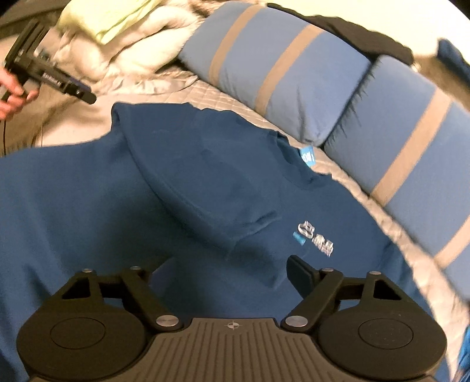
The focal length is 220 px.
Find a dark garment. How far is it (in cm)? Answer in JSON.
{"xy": [372, 44], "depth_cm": 35.4}
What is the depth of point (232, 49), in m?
0.525
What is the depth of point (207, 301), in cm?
18.8
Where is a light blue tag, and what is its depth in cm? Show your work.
Location: (307, 154)
Endpoints: (305, 146), (310, 166)
Apparent span = √((310 − 305)² + (166 − 146)²) = 21 px
True span ≈ 3.8 cm
Depth = focal length × true span / apparent span = 220 × 3.8 / 21 = 39.8 cm
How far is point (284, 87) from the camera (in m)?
0.479
